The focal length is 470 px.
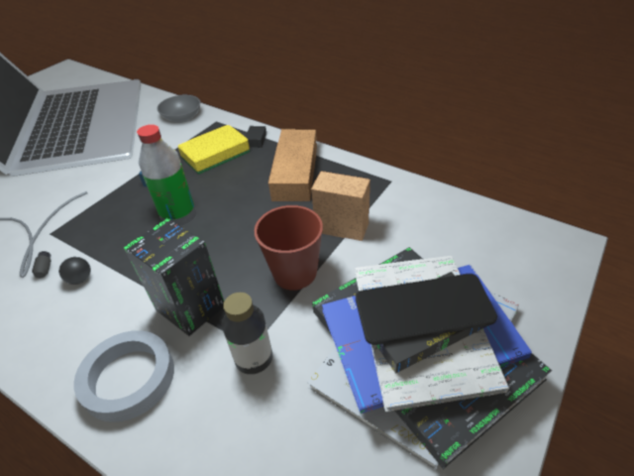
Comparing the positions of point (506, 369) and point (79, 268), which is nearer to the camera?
point (506, 369)

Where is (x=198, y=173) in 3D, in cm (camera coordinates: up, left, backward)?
(11.8, 21.4, -86.2)

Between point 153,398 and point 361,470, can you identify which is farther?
point 153,398

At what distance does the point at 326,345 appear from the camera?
591 mm

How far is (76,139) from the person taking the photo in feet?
3.117

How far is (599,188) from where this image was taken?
1.911 metres

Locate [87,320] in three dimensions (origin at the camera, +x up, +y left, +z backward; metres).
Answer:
(-0.111, 0.306, -0.645)

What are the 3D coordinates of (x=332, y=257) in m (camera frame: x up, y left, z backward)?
(-0.029, -0.023, -0.698)

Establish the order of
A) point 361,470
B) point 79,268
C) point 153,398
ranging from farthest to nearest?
point 79,268 > point 153,398 > point 361,470

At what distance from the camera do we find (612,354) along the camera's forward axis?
1.366 metres

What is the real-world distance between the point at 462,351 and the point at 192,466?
31.3 centimetres

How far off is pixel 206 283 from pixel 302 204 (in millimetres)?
251

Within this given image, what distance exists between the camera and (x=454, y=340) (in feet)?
1.671

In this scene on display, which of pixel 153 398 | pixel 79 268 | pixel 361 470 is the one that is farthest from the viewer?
pixel 79 268

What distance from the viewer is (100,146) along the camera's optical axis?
0.928 m

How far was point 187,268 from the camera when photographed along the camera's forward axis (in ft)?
1.825

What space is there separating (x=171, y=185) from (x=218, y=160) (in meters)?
0.173

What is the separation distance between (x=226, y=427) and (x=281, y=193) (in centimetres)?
38.7

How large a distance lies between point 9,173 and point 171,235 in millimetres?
508

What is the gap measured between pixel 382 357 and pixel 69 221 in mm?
576

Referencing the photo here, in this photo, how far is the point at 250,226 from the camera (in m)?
0.757

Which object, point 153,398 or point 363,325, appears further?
point 153,398

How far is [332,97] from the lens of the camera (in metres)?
2.586
